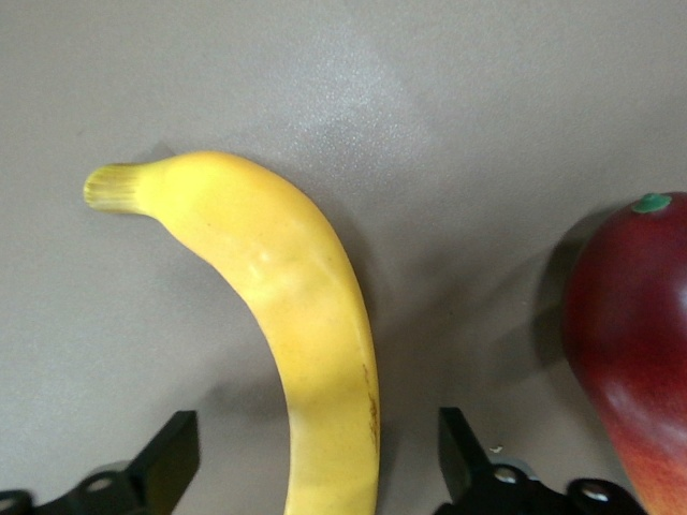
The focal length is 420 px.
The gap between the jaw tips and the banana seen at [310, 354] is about 1.8 inches.
